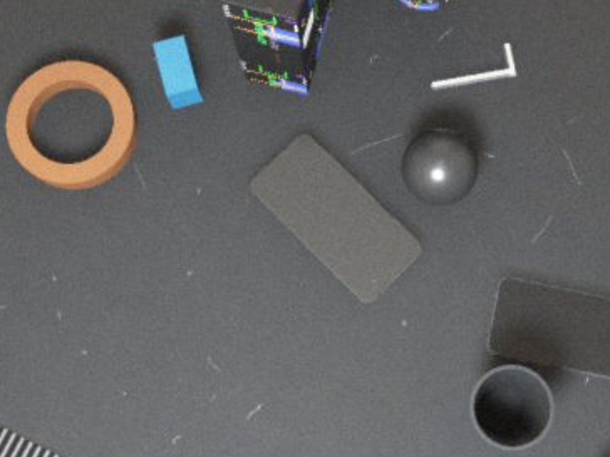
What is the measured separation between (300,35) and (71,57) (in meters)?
0.262

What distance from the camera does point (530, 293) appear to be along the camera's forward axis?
3.524 feet

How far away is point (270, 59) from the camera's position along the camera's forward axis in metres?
1.045

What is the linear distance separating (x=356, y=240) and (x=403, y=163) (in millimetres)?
80

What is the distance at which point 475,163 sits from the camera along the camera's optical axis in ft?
3.458

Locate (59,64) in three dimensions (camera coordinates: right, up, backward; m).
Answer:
(-0.215, 0.144, -1.113)

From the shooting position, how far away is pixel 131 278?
110.1 centimetres

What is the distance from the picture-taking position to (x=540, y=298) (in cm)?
107.3

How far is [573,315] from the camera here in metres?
1.069

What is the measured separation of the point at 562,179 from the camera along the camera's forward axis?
109.9 cm

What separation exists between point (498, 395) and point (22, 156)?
459 mm

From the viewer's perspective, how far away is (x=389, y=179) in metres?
1.106

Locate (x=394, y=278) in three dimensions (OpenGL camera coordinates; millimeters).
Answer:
(78, -44, -1082)
